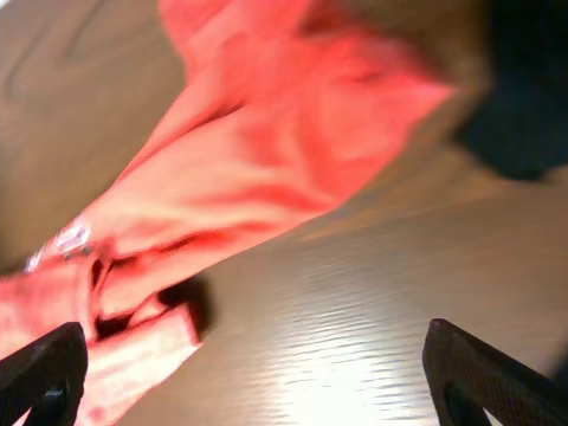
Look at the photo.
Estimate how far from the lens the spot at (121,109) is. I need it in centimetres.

The depth is 35.2 centimetres.

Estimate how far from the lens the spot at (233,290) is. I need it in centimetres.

Looks like 31.4 centimetres.

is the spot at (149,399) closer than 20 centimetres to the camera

No.

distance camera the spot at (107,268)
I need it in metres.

The depth is 0.319 metres.

